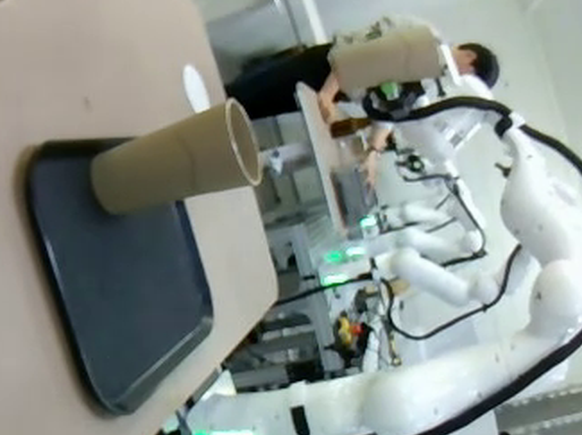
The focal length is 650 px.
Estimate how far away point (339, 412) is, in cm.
106.2
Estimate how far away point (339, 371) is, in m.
2.58
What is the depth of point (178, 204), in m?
0.85
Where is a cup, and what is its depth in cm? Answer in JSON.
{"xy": [205, 153], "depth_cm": 59.3}
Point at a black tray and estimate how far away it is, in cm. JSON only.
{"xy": [126, 274], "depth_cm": 68.5}
